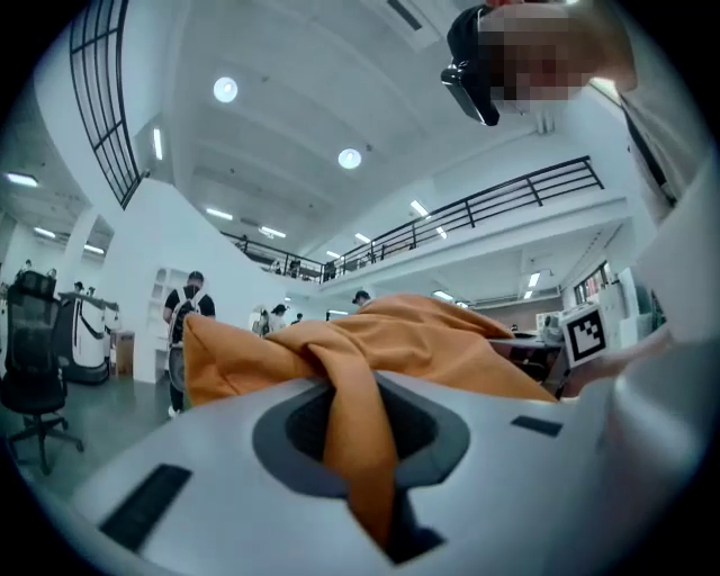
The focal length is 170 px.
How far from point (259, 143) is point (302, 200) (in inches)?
104.91

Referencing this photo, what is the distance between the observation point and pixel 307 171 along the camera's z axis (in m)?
4.881

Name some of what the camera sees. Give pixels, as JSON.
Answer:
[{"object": "orange cover", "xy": [370, 338]}]

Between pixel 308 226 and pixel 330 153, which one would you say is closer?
pixel 330 153

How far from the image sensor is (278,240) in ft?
28.406

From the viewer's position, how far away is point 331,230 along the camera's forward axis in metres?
6.617

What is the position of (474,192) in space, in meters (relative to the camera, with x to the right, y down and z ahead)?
(2.441, -2.019, 2.912)

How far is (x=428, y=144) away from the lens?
3575mm

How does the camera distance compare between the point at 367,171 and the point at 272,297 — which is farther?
the point at 367,171

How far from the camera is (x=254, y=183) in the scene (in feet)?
16.660

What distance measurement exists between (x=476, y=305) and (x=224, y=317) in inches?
340.62

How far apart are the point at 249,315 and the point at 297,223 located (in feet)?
18.511

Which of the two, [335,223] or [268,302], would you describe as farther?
[335,223]

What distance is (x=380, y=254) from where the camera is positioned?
514.5cm

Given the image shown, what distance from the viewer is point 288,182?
524.7cm

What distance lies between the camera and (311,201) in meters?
6.195

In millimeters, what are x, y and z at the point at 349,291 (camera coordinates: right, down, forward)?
(-302, 123, 5360)

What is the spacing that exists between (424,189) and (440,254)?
3.377 m
